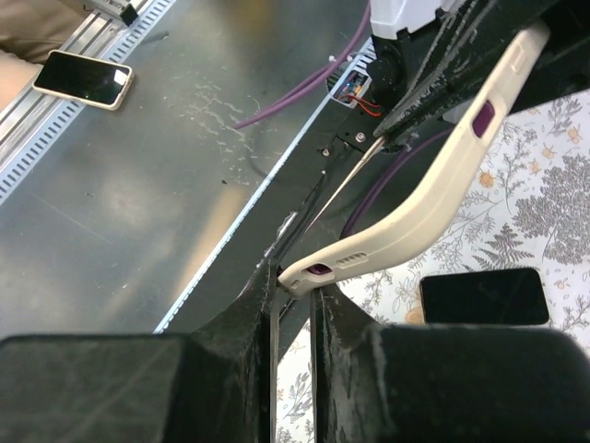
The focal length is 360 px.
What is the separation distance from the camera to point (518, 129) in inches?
19.93

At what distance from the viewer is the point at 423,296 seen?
0.459m

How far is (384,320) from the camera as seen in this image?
461 mm

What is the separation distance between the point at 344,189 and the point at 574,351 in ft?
1.587

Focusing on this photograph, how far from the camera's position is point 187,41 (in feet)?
1.980

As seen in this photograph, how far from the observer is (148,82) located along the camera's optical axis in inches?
23.21

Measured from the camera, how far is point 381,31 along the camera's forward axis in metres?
0.405

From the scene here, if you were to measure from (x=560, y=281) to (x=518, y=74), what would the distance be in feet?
1.425

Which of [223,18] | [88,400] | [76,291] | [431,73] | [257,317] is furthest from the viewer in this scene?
[223,18]

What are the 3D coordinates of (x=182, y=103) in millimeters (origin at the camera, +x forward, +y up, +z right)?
(572, 193, -186)

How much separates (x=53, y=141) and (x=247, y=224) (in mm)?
361

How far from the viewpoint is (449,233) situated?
480mm

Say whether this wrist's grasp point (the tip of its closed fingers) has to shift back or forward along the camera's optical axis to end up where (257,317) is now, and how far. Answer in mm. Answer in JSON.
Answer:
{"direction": "back", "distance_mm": 61}

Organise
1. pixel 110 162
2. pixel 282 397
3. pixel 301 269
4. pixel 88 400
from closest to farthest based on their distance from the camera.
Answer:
pixel 88 400, pixel 301 269, pixel 282 397, pixel 110 162

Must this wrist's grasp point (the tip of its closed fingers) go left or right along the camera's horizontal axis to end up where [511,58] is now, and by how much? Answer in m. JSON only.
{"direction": "right", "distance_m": 0.074}

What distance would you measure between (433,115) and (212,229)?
1.302ft

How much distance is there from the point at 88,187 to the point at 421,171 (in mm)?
497

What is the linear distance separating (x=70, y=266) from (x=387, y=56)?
516mm

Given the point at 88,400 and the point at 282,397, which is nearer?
the point at 88,400

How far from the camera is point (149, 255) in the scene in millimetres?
514

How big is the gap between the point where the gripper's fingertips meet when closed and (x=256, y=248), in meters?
0.356

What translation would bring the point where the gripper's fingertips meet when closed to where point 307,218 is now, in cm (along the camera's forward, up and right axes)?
(35.5, 2.9, 1.4)

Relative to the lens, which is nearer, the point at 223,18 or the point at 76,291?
the point at 76,291

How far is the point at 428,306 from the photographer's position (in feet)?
1.493

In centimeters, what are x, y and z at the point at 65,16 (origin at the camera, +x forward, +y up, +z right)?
(78.9, 46.2, -51.4)

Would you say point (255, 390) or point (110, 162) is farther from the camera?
point (110, 162)

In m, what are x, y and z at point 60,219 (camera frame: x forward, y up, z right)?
(0.543, 0.009, -0.362)
